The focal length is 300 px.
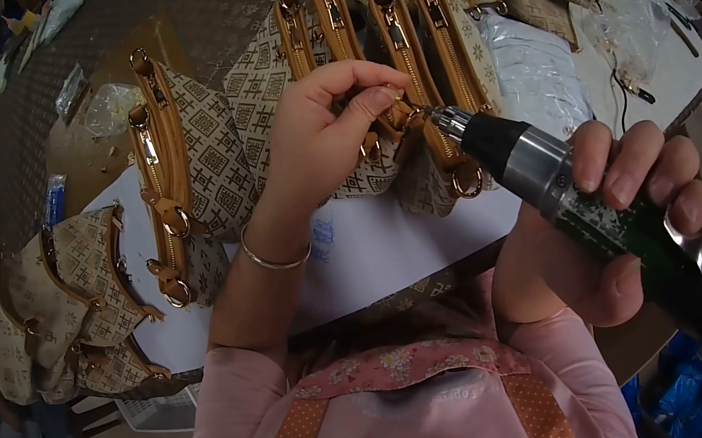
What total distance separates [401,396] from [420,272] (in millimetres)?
155

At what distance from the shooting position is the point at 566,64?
0.298m

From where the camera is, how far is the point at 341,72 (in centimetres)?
16.9

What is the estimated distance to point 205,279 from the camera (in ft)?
0.876

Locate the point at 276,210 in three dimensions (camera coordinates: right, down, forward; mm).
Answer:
(-50, -6, 198)

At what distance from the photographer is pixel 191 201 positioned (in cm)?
22.1

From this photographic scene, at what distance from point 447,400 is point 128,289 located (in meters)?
0.452

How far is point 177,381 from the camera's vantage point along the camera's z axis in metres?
0.374

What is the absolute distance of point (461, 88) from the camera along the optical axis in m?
0.236

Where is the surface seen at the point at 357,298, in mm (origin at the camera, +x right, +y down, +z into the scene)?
(7, 96, 353)

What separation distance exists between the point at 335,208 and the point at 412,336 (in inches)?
8.15

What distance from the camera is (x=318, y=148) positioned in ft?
0.568

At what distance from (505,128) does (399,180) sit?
0.652ft

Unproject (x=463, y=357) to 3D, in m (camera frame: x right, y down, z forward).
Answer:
(0.100, 0.125, 0.233)

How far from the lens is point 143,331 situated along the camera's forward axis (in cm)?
37.1

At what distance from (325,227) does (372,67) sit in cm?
22.3

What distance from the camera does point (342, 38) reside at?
245mm
